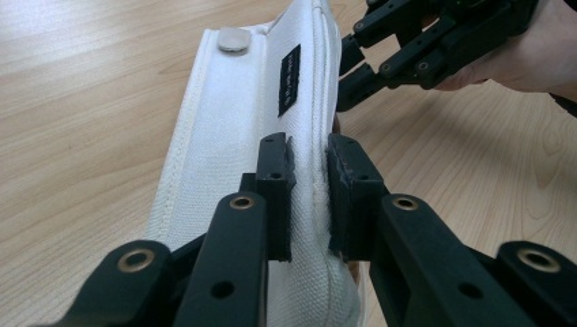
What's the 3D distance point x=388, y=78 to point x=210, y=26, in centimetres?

18.1 cm

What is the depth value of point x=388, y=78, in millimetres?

184 mm

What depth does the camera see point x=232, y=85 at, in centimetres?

22.0 cm

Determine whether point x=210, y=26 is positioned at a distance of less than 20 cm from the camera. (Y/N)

N

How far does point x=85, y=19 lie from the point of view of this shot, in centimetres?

24.1 cm

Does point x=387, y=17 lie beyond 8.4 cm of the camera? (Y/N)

Y

